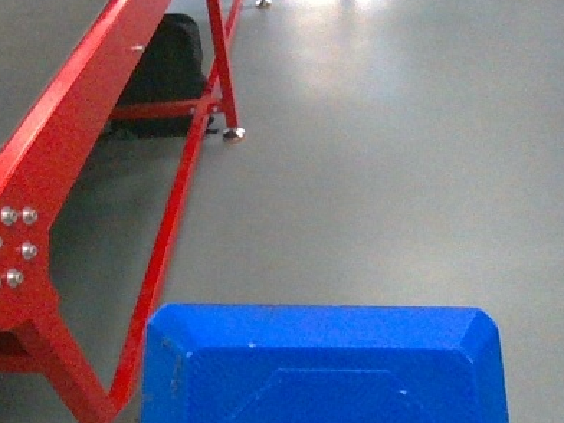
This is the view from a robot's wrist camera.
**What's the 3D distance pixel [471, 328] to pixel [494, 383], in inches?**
0.3 inches

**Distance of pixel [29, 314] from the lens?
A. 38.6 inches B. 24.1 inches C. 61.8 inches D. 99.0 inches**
B.

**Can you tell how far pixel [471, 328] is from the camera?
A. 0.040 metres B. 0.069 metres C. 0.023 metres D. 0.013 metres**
B.

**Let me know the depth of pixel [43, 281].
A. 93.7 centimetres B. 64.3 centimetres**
B.

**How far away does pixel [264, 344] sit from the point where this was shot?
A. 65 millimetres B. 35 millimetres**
A.

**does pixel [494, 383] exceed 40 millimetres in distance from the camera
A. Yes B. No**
A.

